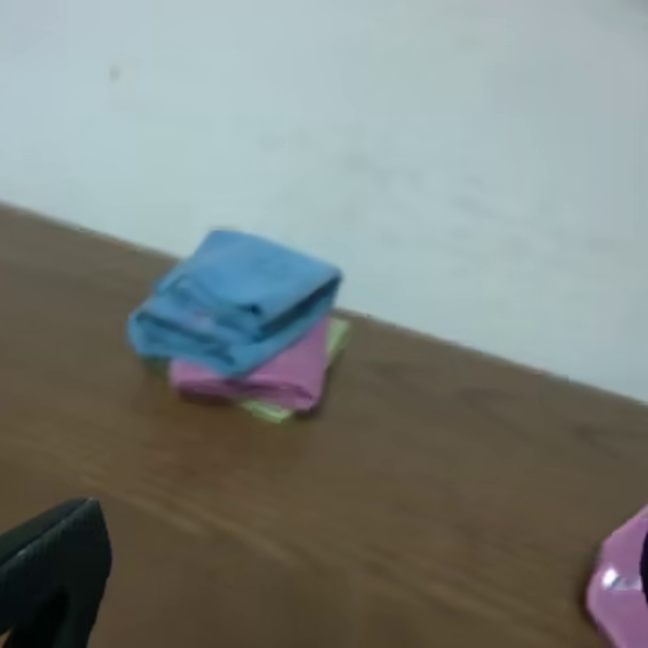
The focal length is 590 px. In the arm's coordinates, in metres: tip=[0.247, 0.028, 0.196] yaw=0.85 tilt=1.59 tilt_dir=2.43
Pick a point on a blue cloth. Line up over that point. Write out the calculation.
Blue cloth: pixel (242, 299)
Where the gripper would land: below the picture
Error right in the picture ≈ -0.067 m
Error up in the picture ≈ 0.325 m
Picture right, in the arm's axes = (cos(yaw), sin(yaw)) = (cos(0.85), sin(0.85)) = (0.660, 0.751)
Picture up, in the arm's axes = (-sin(yaw), cos(yaw)) = (-0.751, 0.660)
Move = error right · picture right + error up · picture up = -0.067 · (0.660, 0.751) + 0.325 · (-0.751, 0.660) = (-0.288, 0.164) m
New position = tip + move = (0.247, 0.028) + (-0.288, 0.164) = (-0.041, 0.192) m
Distance to move = √((-0.288)² + 0.164²) = 0.331 m
Lined up before the move (within 0.02 m)? 0.331 ≥ 0.02, so no
